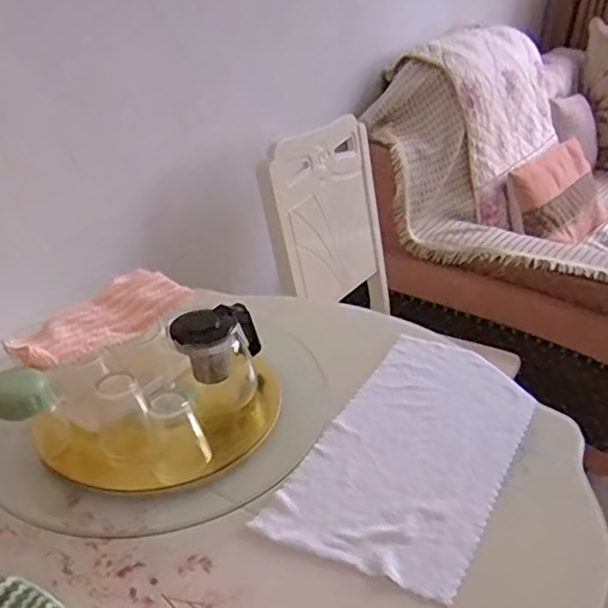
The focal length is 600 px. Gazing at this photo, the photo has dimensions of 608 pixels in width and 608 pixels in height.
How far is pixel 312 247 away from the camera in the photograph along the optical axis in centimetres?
133.5

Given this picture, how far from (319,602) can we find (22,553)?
0.347 meters

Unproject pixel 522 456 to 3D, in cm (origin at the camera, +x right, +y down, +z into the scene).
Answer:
(30.6, 21.2, 79.2)

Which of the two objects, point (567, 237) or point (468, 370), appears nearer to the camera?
point (468, 370)

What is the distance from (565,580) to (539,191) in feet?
4.745

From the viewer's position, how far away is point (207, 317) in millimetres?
811

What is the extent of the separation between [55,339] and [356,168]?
0.823 m

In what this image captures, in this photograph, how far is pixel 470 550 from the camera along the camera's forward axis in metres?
0.659

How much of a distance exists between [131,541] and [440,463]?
1.308 feet

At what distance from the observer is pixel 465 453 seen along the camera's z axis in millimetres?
793

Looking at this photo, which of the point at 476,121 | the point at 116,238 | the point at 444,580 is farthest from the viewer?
the point at 476,121

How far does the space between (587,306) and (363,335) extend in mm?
753

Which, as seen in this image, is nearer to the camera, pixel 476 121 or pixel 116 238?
pixel 116 238

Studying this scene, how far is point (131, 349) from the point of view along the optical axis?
0.836 meters

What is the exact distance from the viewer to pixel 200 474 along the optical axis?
0.784 meters

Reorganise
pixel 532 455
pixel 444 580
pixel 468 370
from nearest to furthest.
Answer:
pixel 444 580 → pixel 532 455 → pixel 468 370

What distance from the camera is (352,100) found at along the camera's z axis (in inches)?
67.49

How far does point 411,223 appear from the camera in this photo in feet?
5.535

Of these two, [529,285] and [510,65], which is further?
[510,65]

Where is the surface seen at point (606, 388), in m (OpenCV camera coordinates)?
(0.784, 0.217, 1.465)

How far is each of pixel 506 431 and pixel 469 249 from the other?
0.877 meters

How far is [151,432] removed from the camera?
772 millimetres

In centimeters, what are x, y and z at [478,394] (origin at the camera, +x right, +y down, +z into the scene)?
(27.0, 13.9, 89.5)
